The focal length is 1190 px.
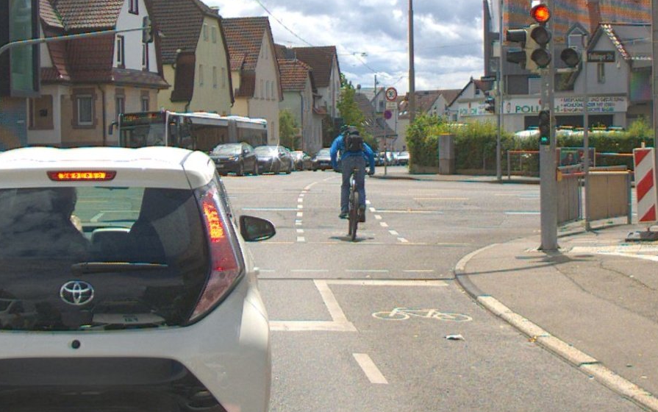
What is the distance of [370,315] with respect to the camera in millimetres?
10564

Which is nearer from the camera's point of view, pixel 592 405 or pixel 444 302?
pixel 592 405

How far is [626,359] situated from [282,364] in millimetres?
4383

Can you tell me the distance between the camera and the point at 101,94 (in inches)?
2406

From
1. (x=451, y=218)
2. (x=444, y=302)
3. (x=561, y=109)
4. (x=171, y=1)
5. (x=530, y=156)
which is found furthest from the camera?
(x=171, y=1)

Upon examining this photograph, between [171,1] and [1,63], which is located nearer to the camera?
[1,63]

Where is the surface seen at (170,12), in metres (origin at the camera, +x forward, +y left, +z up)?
(77.28, 10.39, 12.15)

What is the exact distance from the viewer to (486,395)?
752 centimetres

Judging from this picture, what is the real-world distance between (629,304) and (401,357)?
3107 mm

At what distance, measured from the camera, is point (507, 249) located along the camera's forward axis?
16.8m

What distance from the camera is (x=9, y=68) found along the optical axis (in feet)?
166

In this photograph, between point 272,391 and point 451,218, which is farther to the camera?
point 451,218

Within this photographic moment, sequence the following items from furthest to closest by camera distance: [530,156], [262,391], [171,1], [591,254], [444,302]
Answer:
1. [171,1]
2. [530,156]
3. [591,254]
4. [444,302]
5. [262,391]

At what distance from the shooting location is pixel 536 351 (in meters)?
9.23

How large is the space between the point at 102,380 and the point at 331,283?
27.2ft

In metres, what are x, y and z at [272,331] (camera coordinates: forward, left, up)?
(4.89, 0.23, -0.49)

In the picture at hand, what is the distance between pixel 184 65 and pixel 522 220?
172ft

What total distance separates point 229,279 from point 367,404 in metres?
2.30

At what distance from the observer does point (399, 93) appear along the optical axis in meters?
52.0

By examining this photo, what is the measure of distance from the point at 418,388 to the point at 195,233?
3.05 m

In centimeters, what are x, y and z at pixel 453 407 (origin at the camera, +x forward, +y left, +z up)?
(720, -73, -114)

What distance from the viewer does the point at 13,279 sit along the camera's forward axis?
15.6 ft

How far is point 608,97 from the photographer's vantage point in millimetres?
55310
